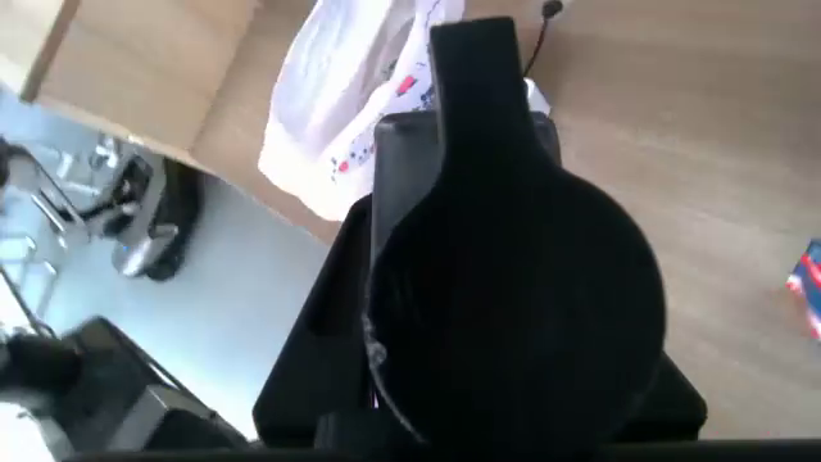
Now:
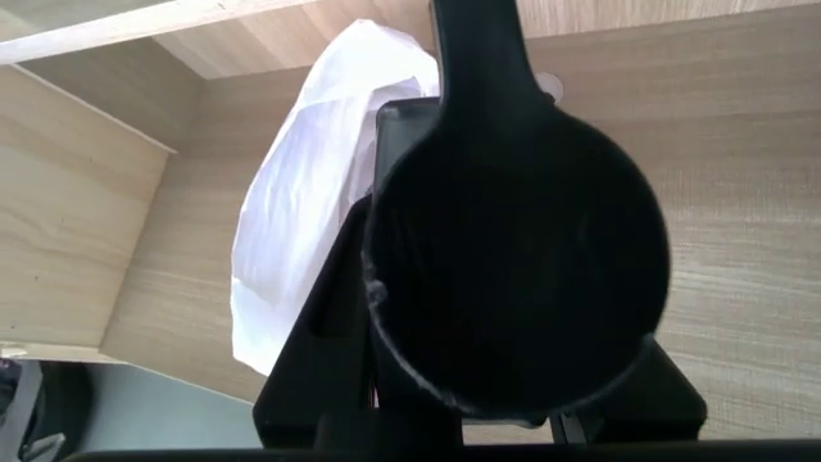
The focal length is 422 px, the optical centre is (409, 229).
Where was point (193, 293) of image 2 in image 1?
[254, 124]
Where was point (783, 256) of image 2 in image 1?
[681, 184]
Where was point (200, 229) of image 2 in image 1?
[268, 74]
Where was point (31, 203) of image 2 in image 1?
[151, 28]
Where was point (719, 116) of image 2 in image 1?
[697, 48]
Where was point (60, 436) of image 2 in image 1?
[175, 229]
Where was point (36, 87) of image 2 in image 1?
out of view
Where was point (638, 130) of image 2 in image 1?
[622, 49]
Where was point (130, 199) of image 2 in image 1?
[222, 39]
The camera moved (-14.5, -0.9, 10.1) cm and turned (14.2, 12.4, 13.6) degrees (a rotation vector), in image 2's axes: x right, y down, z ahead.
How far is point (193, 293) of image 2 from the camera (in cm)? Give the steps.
In image 1: (254, 124)
Lens distortion: small
Without the rotation = (254, 124) rotated by (-14.2, -12.4, -13.6) degrees = (134, 279)
Shift in x = 134 - 193 = -59 px
Pixels from centre = 134 - 409 = -275 px
Depth = (focal length * move right - pixels from centre * move ahead) / shift = (422 * (-14.5) - (-275) * 10.1) / (-59) = (-6119 - (-2777.5)) / (-59) = -3341.5 / (-59) = 56.6 cm
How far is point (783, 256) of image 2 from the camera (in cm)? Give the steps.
In image 1: (681, 184)
Lens distortion: small
Without the rotation = (681, 184) rotated by (-14.2, -12.4, -13.6) degrees = (560, 242)
Shift in x = 560 - 783 = -223 px
Pixels from centre = 560 - 409 = 151 px
Depth = (focal length * move right - pixels from centre * move ahead) / shift = (422 * (-14.5) - 151 * 10.1) / (-223) = (-6119 - 1525.1) / (-223) = -7644.1 / (-223) = 34.3 cm
